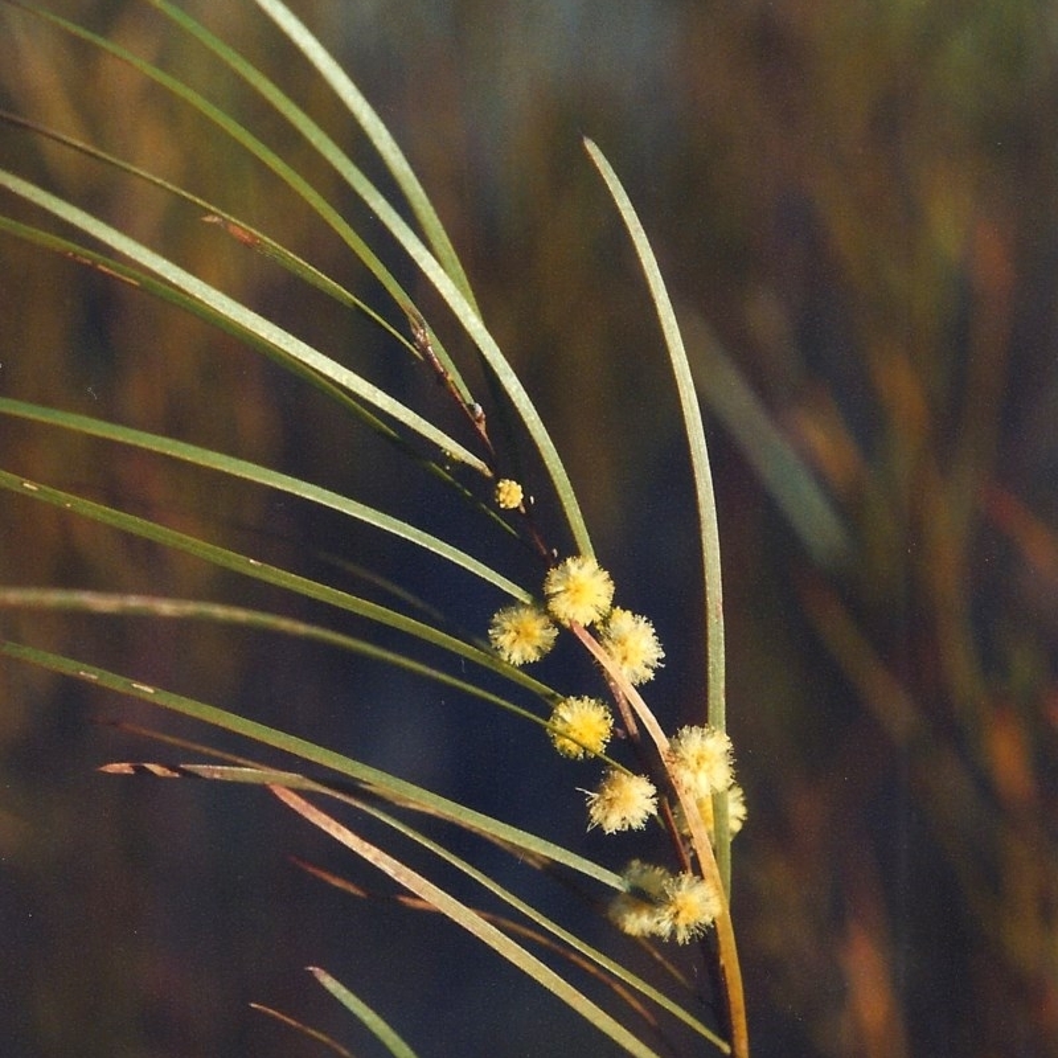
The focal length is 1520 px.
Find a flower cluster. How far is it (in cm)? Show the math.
Location: (595, 729)
Endpoints: (516, 483), (698, 931)
Size in the image = √((698 - 516)² + (931 - 483)²) = 484 px
Real size ≈ 5.0 cm
Depth = focal length × real size / size in the image = 1520 × 5.0 / 484 = 15.7 cm
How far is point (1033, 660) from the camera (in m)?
0.208
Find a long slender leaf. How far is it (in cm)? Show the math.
Location: (701, 478)
Endpoints: (590, 144), (728, 890)
Size in the image = √((728 - 590)² + (890 - 144)²) = 759 px
Real size ≈ 7.6 cm
Depth = focal length × real size / size in the image = 1520 × 7.6 / 759 = 15.2 cm
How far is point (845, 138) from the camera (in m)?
0.206
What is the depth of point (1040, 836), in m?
0.209
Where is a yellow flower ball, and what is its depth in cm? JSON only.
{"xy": [578, 590], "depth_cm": 15.2}
